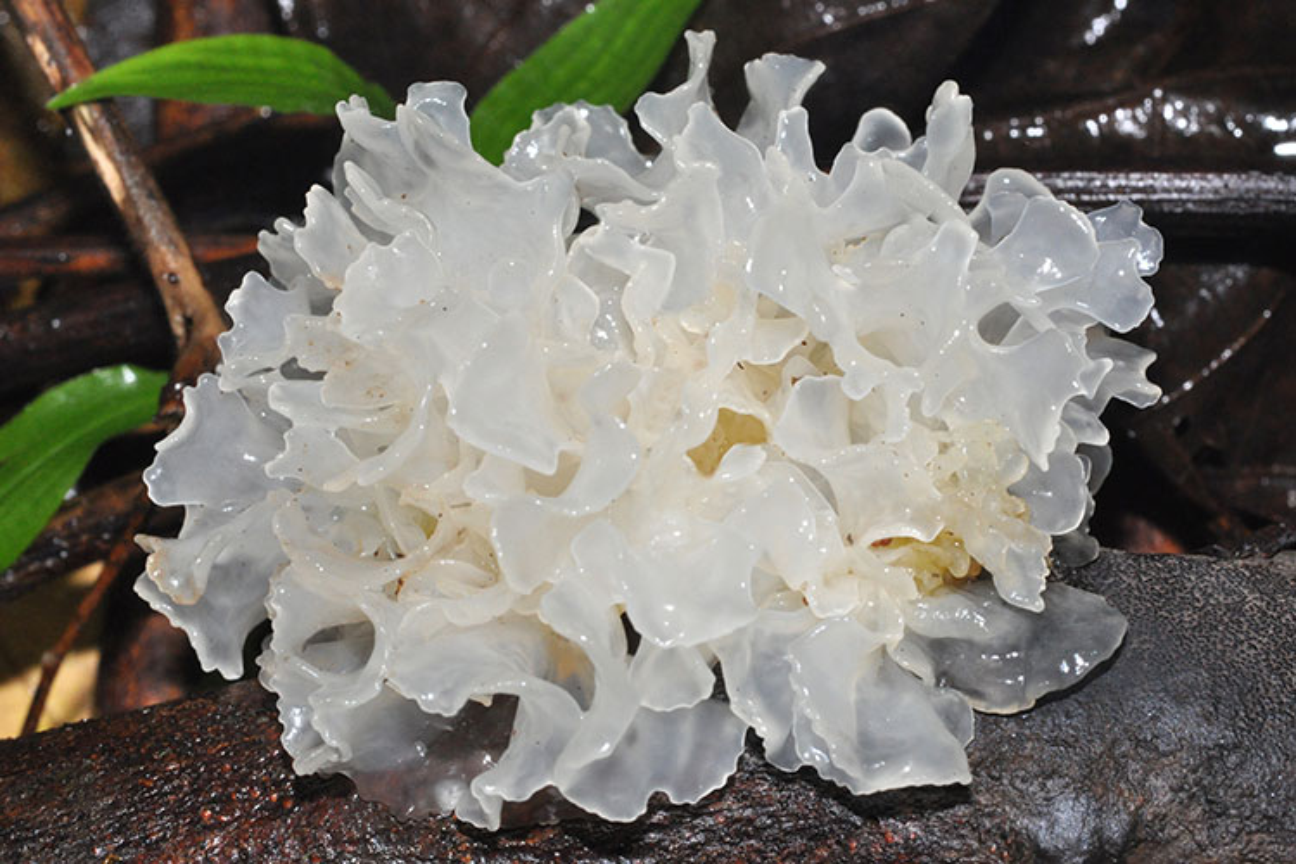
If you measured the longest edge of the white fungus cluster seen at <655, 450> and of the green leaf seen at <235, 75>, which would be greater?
white fungus cluster

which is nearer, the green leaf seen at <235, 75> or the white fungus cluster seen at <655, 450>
white fungus cluster

